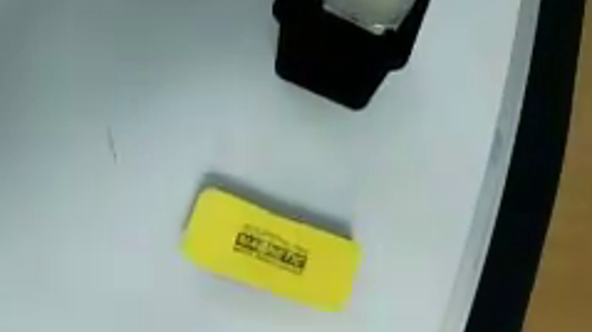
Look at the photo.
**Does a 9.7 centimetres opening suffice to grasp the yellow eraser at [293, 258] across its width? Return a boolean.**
True

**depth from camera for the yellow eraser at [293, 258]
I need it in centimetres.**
31.8

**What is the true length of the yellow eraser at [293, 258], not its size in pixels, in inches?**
4.3

